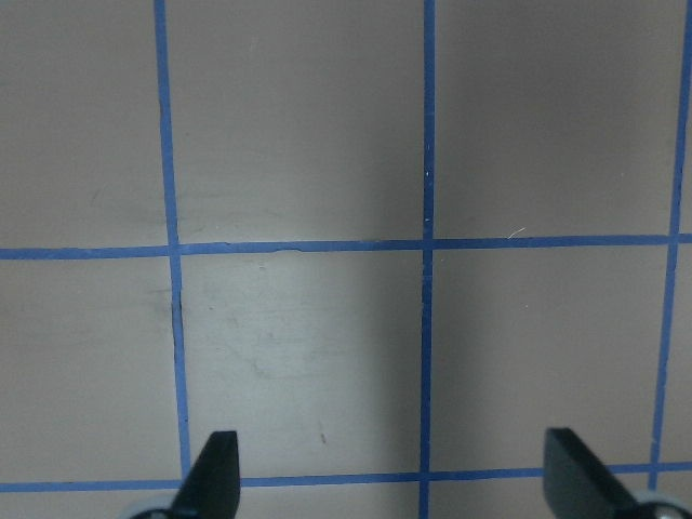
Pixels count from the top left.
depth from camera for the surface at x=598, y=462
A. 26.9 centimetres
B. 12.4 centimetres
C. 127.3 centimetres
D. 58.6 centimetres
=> B
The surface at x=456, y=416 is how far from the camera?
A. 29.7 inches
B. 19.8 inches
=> B
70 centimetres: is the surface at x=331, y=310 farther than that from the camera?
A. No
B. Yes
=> A
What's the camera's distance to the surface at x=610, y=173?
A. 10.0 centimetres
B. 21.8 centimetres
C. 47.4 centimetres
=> C
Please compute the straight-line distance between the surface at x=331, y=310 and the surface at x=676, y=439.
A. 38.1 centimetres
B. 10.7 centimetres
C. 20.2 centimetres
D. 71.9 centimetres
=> A
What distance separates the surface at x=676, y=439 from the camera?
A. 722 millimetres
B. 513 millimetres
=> B
